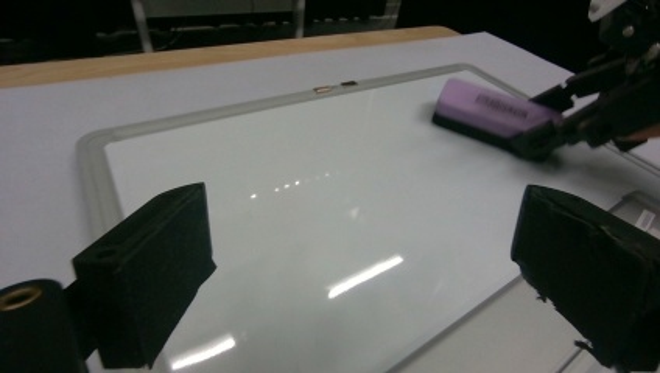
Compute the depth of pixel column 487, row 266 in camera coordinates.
approximately 21.2 centimeters
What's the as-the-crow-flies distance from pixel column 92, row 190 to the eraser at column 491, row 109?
approximately 32.2 centimeters
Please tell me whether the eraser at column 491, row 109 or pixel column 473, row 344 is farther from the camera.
the eraser at column 491, row 109
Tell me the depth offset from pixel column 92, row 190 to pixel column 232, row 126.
approximately 7.0 centimeters
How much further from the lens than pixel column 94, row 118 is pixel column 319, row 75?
approximately 10.5 centimeters
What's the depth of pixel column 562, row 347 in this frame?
approximately 17.9 centimeters
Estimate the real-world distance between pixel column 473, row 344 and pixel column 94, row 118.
approximately 32.9 centimeters
